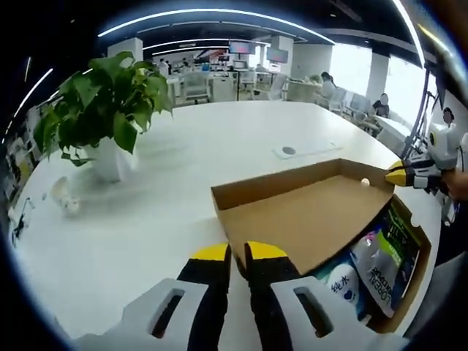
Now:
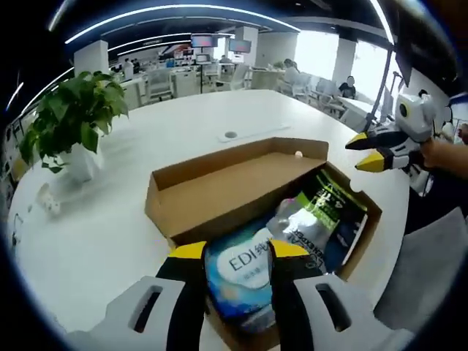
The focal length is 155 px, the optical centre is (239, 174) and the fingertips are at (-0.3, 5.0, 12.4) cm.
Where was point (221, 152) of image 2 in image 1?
[292, 171]
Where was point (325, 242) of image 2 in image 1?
[394, 279]
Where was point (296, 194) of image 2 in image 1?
[376, 232]
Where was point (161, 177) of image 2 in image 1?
[224, 194]
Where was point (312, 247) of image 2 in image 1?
[385, 284]
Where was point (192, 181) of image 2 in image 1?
[259, 204]
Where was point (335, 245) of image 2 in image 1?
[399, 281]
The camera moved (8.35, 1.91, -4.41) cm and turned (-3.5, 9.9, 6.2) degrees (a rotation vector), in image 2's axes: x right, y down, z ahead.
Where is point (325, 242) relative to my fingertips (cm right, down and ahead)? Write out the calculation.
In image 1: (394, 279)
Lens distortion: too large to triangulate
Depth by eye ≈ 16.5 cm
Right of the camera ≈ 11.3 cm
Down from the camera ≈ 8.9 cm
From the fingertips = (right, down, depth) - fingertips = (11.3, 8.9, 16.5) - (-0.3, 5.0, 12.4) = (11.6, 3.9, 4.1) cm
Would closing now pinch that exact spot? no
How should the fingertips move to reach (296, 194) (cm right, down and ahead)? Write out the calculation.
In image 1: (376, 232)
Lens distortion: too large to triangulate
Depth by eye ≈ 24.9 cm
Right of the camera ≈ 9.7 cm
Down from the camera ≈ 3.5 cm
From the fingertips = (right, down, depth) - fingertips = (9.7, 3.5, 24.9) - (-0.3, 5.0, 12.4) = (10.0, -1.5, 12.5) cm
Would closing now pinch that exact spot? no
